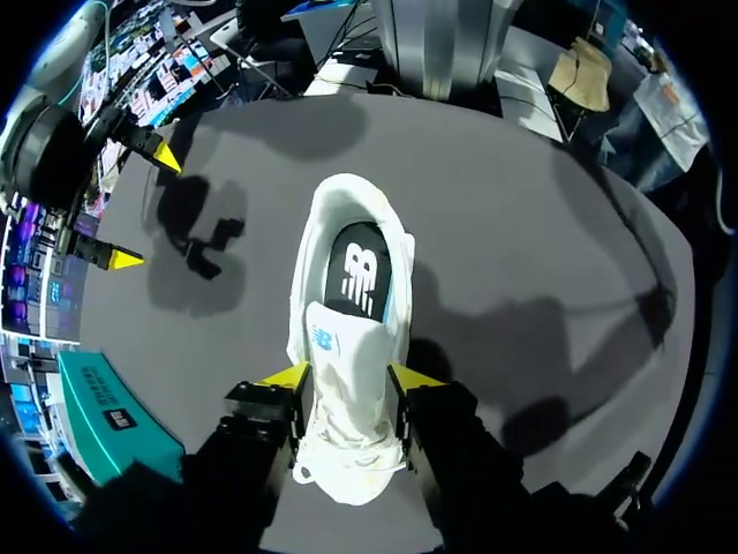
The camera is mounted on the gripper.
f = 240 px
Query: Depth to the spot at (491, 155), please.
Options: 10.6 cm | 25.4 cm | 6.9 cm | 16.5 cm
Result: 25.4 cm
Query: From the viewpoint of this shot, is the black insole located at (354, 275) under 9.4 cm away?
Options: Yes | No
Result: No
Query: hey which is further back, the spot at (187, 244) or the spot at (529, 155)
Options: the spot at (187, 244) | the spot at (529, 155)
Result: the spot at (187, 244)
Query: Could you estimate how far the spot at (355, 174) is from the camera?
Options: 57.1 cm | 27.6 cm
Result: 27.6 cm
